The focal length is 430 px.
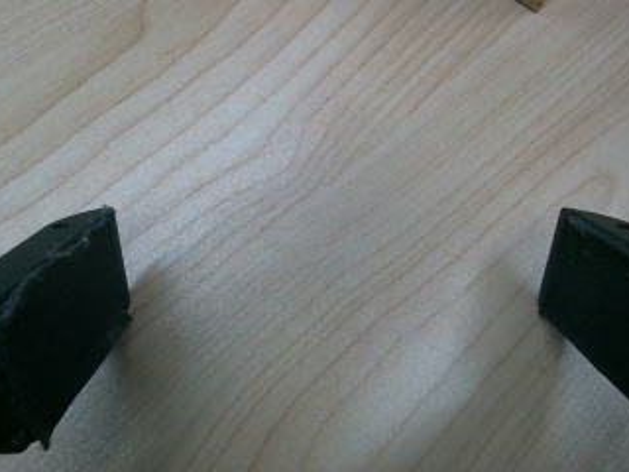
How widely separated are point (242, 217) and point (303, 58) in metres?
0.05

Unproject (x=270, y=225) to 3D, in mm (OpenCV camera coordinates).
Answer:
(-11, -3, 102)

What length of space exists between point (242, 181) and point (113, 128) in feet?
0.13

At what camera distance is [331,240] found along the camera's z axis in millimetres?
101

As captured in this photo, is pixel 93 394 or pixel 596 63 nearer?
pixel 93 394

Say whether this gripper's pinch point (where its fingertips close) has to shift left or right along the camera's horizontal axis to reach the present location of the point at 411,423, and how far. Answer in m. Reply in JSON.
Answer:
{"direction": "right", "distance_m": 0.018}

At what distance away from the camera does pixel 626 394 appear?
0.07 m

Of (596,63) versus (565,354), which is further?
(596,63)

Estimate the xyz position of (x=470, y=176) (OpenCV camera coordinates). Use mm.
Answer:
(39, -15, 109)

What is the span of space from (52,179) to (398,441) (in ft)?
0.33

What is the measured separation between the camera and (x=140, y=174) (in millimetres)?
106

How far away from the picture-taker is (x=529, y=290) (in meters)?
0.10

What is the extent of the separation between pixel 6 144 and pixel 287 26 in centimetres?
8.3

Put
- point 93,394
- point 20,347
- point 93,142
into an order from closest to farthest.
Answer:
point 20,347, point 93,394, point 93,142

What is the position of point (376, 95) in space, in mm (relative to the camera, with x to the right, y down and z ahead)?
(17, -39, 117)

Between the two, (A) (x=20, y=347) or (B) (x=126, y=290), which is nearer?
(A) (x=20, y=347)

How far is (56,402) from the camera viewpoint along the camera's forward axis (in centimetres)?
6.1

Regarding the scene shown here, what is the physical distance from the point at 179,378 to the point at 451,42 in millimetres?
117

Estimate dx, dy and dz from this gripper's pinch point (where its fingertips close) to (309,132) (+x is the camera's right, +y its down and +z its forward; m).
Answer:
(-0.003, -0.023, 0.004)

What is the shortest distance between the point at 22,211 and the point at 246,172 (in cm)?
5.5

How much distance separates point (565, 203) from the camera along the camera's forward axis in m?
0.11

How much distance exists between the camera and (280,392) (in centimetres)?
8.8

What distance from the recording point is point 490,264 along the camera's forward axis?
10.0cm

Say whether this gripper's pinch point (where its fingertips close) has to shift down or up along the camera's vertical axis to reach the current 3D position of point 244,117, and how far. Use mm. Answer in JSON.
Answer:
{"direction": "up", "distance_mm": 27}

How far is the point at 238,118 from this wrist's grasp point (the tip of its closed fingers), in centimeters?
3.5

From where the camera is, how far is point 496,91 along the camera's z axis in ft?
0.39

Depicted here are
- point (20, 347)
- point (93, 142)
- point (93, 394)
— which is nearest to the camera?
point (20, 347)
